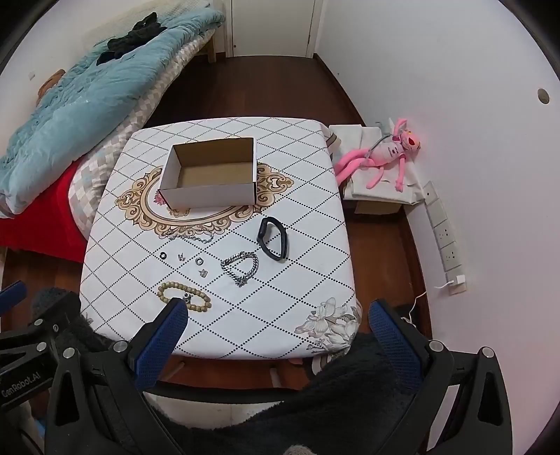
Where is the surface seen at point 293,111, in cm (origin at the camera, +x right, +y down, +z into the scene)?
(10.1, -81.8, 122.8)

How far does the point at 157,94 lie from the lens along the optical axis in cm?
62.8

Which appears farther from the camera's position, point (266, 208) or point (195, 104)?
point (195, 104)

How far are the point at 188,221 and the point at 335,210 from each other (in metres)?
0.287

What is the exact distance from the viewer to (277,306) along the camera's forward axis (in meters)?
0.338

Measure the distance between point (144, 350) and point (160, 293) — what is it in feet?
0.997

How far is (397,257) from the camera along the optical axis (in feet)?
2.820

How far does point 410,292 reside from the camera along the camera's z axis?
0.797 metres

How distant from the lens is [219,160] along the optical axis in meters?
0.434

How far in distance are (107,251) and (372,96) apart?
4.470 ft

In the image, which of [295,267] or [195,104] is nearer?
[295,267]

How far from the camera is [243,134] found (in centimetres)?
49.0

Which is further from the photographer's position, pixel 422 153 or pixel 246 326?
pixel 422 153

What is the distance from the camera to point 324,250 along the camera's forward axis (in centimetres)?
38.2

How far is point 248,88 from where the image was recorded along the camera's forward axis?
1.335 meters

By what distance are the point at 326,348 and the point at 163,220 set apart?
1.252ft

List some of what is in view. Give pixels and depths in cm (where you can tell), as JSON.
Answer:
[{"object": "table", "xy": [298, 280], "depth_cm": 35.7}, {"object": "thin silver chain", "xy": [191, 236]}, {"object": "pink plush toy", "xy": [385, 154], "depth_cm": 76.5}, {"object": "black smart band", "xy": [272, 242]}, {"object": "thick silver chain bracelet", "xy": [242, 266]}, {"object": "beaded bracelet", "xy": [184, 296]}]

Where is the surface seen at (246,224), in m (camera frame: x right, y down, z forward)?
(-0.057, -0.024, 0.392)
